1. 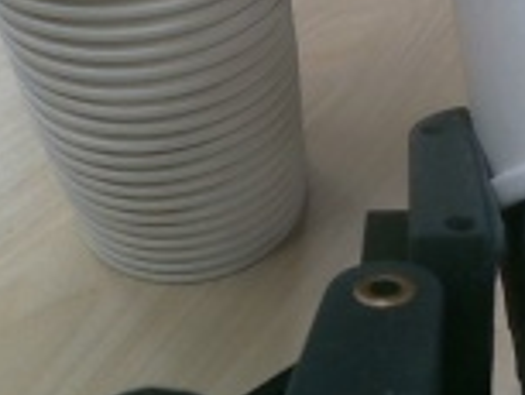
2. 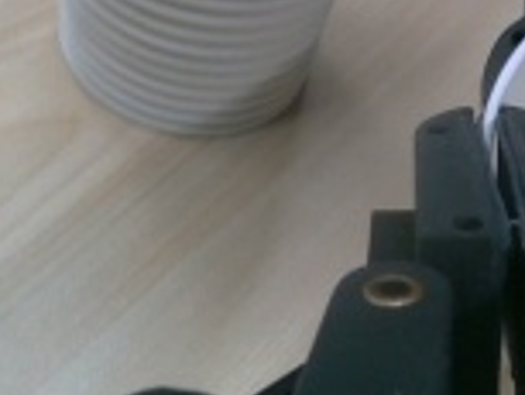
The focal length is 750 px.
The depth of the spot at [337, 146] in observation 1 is 26.5 cm.
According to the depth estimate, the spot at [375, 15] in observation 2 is 25.9 cm from the camera.
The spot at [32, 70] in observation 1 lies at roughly 18.6 cm from the camera.
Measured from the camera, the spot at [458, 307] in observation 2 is 7.6 cm away.
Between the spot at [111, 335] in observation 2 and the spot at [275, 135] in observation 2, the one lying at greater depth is the spot at [275, 135] in observation 2.
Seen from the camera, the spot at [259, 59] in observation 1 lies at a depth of 18.8 cm.
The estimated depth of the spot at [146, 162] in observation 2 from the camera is 21.0 cm.
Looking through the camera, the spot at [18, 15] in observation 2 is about 22.8 cm away.
